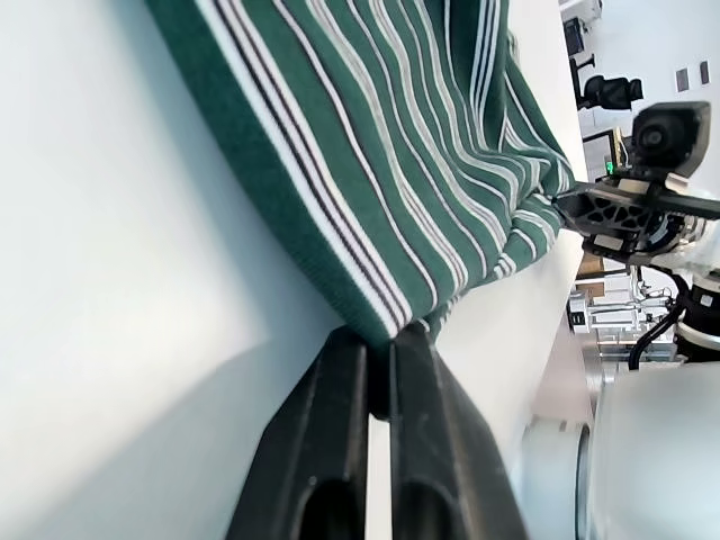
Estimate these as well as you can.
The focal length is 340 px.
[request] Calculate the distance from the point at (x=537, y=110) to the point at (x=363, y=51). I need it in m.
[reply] Roughly 0.177 m.
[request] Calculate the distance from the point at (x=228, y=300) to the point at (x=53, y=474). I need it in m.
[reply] Roughly 0.042 m.
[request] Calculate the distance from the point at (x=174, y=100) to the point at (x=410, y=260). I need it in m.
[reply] Roughly 0.072 m.
